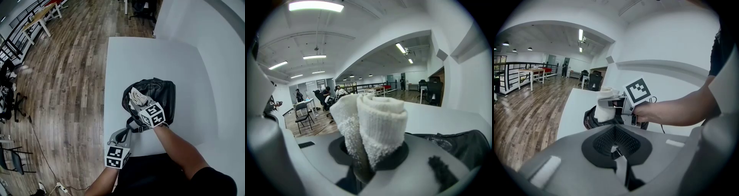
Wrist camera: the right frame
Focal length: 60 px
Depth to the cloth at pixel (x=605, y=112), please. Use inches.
8.8 in
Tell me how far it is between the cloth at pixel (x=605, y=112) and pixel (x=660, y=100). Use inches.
33.0 in
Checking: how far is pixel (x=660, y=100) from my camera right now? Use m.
0.698 m
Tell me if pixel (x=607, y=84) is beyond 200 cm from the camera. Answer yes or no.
no
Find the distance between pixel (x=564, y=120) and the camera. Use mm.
225 mm
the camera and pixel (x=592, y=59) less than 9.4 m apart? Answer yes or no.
yes
